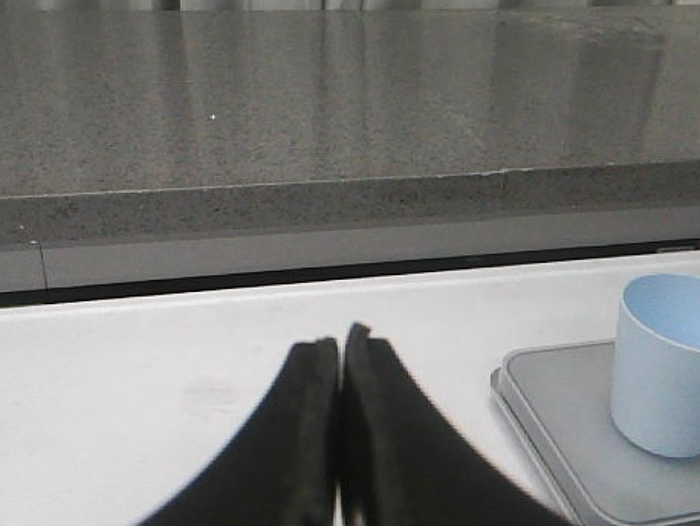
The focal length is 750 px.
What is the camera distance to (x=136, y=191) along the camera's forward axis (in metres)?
0.56

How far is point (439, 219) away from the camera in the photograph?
2.091 ft

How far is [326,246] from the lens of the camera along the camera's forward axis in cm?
62.7

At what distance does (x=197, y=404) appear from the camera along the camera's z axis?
50.4cm

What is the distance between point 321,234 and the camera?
0.62 metres

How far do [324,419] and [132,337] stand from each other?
495mm

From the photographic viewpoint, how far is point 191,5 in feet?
3.60

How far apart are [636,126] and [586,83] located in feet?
0.44

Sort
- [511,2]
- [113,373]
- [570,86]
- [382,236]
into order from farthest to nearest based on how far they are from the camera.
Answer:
[511,2] → [570,86] → [382,236] → [113,373]

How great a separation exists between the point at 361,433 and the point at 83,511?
0.38 meters

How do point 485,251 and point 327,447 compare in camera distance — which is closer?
point 327,447

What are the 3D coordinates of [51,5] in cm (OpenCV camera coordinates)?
(-42.8, -36.9, 105.5)

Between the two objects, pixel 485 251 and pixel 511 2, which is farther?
pixel 511 2

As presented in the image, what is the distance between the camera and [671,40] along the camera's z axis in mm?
1034

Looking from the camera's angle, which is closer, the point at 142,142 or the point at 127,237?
the point at 127,237

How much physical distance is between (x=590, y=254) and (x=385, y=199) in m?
0.22

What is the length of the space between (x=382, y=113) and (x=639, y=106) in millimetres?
272

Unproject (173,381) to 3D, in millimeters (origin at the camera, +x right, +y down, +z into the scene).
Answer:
(-122, 81, 522)

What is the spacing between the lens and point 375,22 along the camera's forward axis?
3.509ft

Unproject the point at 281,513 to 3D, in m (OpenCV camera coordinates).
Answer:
(-0.006, 0.023, 0.070)

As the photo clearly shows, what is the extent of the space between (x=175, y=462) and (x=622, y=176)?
43.2 cm

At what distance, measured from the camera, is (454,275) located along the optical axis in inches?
25.84

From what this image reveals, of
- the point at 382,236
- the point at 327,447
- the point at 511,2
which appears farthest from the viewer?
the point at 511,2
